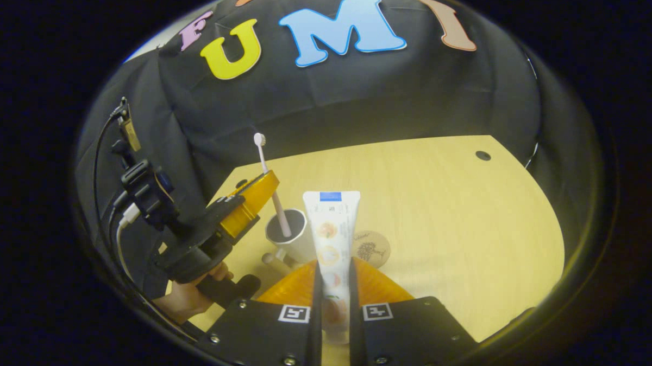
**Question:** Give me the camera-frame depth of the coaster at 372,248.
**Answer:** about 29.4 centimetres

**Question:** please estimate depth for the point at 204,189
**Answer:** about 90.7 centimetres

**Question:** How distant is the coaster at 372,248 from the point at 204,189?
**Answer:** about 106.3 centimetres

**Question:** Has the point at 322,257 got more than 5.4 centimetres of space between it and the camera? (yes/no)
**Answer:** yes

